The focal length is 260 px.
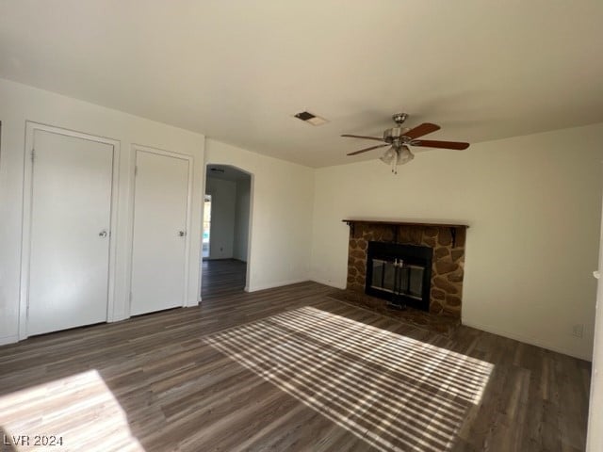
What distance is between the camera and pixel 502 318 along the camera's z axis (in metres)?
3.29

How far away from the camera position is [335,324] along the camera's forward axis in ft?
11.1

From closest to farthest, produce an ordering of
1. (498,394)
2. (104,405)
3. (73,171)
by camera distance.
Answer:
(104,405), (498,394), (73,171)

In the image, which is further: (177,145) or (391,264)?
(391,264)

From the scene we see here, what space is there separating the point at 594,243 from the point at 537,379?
62.5 inches

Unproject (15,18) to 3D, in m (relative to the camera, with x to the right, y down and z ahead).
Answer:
(-1.77, -1.29, 1.60)

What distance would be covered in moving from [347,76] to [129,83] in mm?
1945

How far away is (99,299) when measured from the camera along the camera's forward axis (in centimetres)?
303

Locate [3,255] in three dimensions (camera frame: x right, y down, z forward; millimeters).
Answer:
(-2834, 282, 2449)

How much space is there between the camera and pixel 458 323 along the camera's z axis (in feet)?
11.6

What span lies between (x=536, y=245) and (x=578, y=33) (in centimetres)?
238

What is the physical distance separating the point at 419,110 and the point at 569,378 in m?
2.86

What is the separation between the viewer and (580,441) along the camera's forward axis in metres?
1.66

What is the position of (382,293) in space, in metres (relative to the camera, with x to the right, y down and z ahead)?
(1.43, 1.18, 4.53)

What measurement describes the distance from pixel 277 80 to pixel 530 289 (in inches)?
145

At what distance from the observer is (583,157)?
281cm

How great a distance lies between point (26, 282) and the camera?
2.57 metres

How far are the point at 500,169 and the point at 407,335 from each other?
245cm

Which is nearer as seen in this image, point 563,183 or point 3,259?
point 3,259

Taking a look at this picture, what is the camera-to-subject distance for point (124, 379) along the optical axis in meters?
2.05

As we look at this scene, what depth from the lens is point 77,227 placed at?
2836 millimetres

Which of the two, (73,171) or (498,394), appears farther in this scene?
(73,171)

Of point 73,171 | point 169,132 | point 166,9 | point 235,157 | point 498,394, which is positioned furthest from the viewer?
point 235,157
